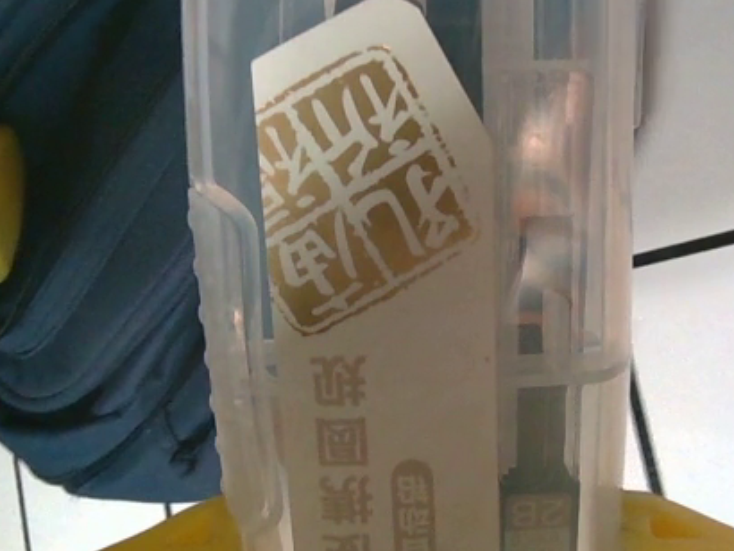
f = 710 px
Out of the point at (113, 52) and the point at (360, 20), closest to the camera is the point at (360, 20).
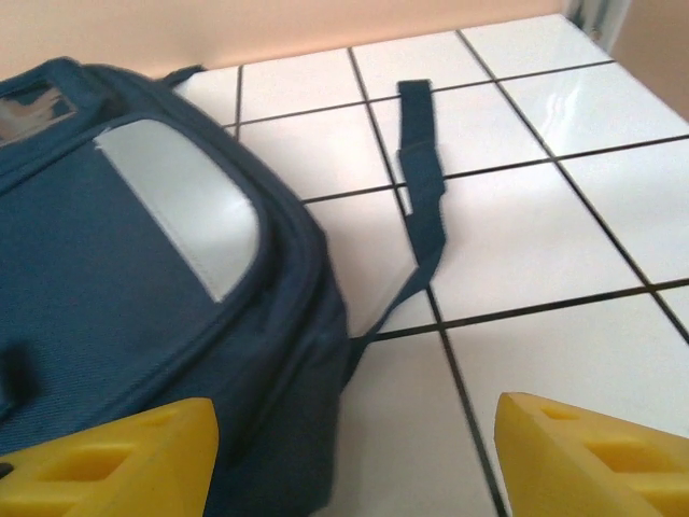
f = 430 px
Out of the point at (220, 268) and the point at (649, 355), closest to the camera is the point at (220, 268).
